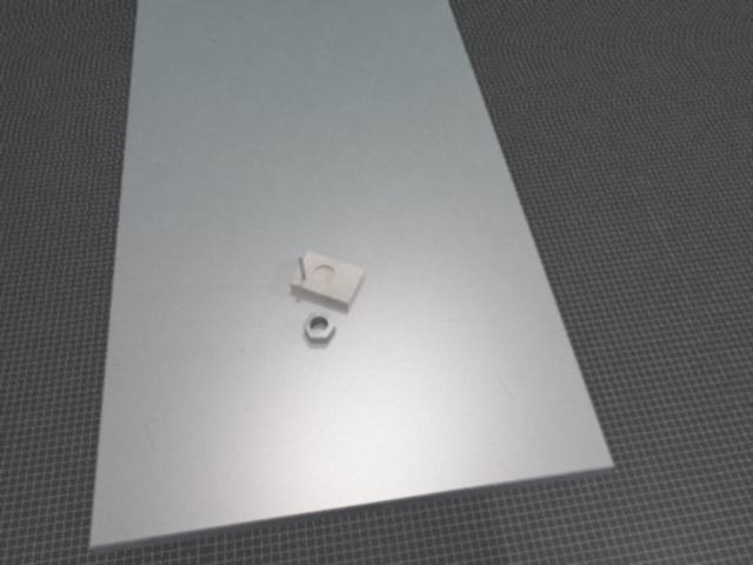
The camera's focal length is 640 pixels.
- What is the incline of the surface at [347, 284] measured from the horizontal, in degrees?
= 0
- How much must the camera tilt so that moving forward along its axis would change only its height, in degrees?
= 33
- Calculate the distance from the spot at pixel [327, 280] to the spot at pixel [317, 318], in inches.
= 2
